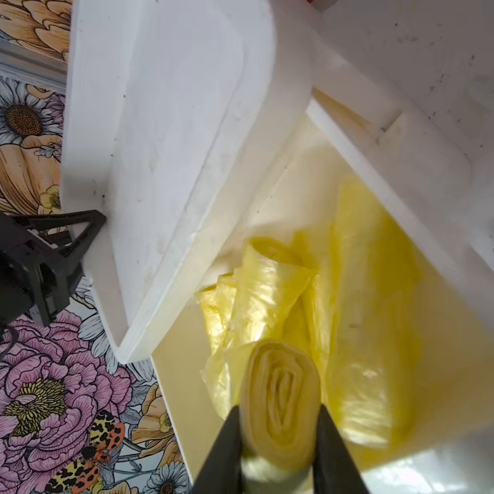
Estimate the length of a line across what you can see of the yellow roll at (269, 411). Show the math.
Physical size ≈ 2.4 cm
Opposite edges: (239, 411), (318, 411)
Size in the image = 318 − 239 = 79 px
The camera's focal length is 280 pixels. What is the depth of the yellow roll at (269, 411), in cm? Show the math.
Depth = focal length × physical size / size in the image = 280 × 2.4 / 79 = 8.5 cm
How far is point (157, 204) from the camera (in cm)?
18.1
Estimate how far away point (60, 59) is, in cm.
50.8
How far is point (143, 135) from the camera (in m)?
0.199
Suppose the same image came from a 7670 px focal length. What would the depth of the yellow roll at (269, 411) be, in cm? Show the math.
Depth = focal length × physical size / size in the image = 7670 × 2.4 / 79 = 233.0 cm
